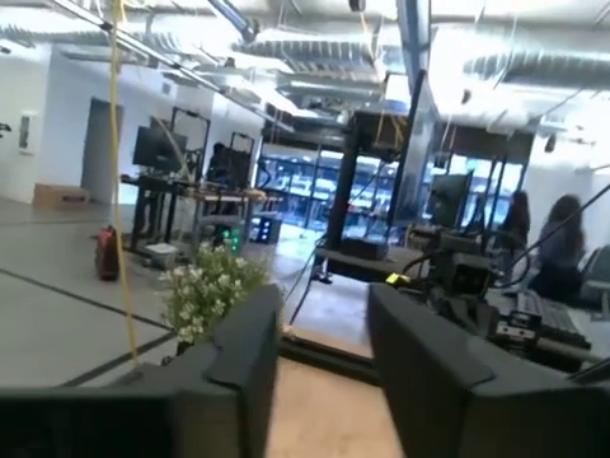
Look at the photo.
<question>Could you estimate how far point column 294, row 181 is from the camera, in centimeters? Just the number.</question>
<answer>511</answer>
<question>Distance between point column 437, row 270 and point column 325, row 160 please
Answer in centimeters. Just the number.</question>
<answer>457</answer>
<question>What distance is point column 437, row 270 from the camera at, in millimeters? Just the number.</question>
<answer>612</answer>
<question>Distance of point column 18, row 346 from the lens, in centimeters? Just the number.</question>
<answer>230</answer>
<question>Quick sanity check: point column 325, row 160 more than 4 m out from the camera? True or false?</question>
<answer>true</answer>
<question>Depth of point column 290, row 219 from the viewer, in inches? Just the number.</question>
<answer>204</answer>
